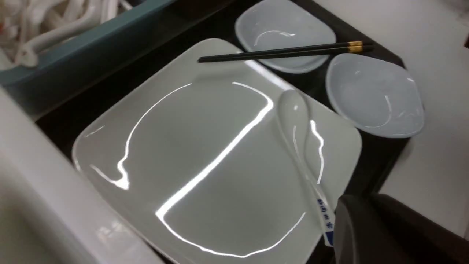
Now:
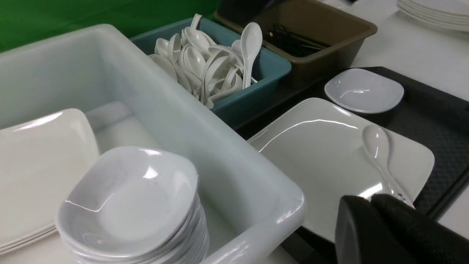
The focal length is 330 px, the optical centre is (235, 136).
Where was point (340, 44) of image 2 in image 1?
out of view
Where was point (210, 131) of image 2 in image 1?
[4, 151]
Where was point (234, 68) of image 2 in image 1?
out of view
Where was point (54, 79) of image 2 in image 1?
out of view
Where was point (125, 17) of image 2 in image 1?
out of view
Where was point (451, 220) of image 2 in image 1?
hidden
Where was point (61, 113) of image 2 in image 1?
out of view
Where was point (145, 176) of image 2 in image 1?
out of view
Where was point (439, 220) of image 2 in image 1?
hidden
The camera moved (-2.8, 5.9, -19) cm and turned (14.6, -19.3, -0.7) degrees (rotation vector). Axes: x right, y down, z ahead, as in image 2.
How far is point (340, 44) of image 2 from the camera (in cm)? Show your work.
Match in image 1: out of view, so can't triangulate
Depth by eye ≈ 63.3 cm
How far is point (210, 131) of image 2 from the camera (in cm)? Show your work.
Match in image 1: (4, 151)
Lens distortion: small
With the camera's turn undone = (4, 151) rotated by (-14.6, 19.3, 0.7) degrees = (136, 228)
Disparity in y = 228 - 131 = 97 px
Pixels from centre = 228 - 136 = 92 px
Depth = (focal length * move down - pixels from centre * move ahead) / disparity = (330 * 5.9 - 92 * (-19)) / 97 = (1947 - (-1748)) / 97 = 3695 / 97 = 38.1 cm
